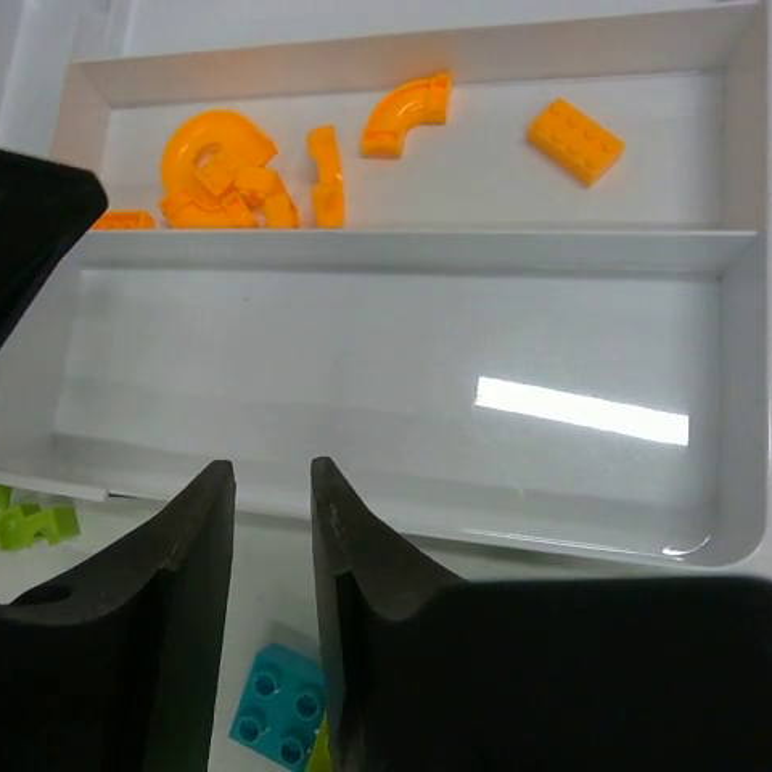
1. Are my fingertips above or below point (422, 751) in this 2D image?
above
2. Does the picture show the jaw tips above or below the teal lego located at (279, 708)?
above
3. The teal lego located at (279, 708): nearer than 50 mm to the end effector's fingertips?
no
